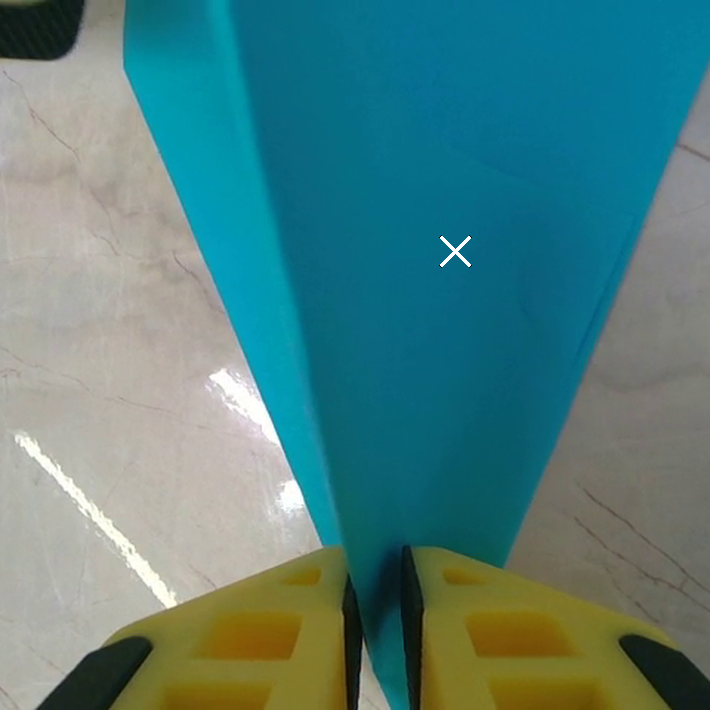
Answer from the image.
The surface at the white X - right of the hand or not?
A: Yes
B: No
A: Yes
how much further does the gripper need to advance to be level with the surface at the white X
1.5 cm
